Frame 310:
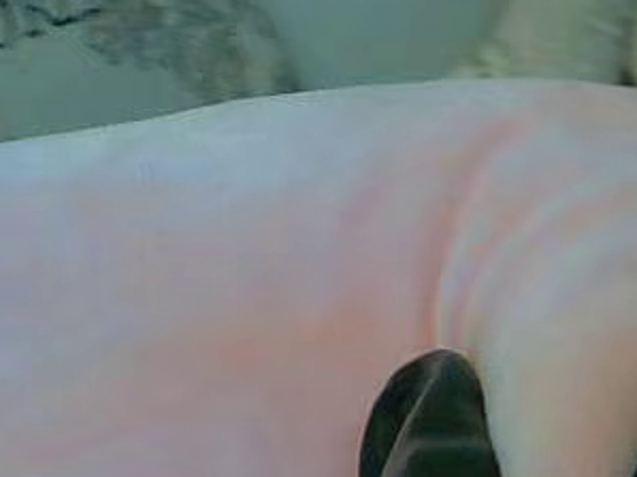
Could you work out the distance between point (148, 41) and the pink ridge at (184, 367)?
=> 1.000 meters
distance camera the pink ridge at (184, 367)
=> 0.126 meters
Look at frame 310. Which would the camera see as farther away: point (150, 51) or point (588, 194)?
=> Point (150, 51)
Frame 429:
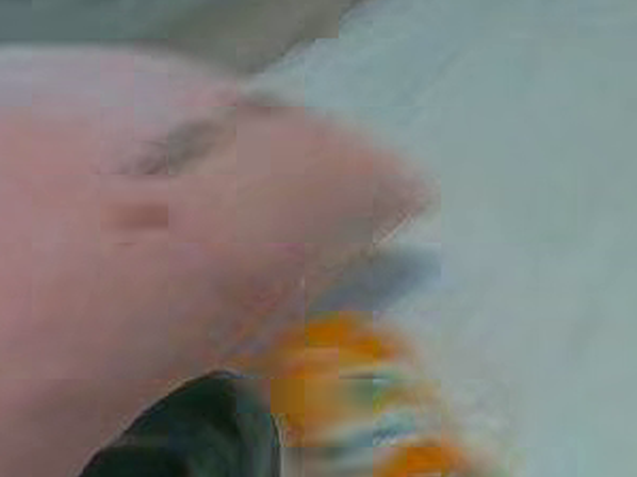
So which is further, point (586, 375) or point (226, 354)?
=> Point (586, 375)
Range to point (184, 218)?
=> 0.275 meters
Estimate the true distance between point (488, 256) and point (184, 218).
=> 0.192 meters
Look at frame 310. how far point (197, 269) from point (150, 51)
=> 0.979 meters
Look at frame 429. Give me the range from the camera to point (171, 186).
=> 0.281 meters
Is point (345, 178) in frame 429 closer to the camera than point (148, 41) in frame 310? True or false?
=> True
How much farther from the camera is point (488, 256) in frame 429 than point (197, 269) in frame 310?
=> 0.285 meters
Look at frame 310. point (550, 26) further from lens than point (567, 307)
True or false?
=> True
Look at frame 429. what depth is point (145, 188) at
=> 0.276 meters
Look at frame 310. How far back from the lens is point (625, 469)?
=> 0.063 meters
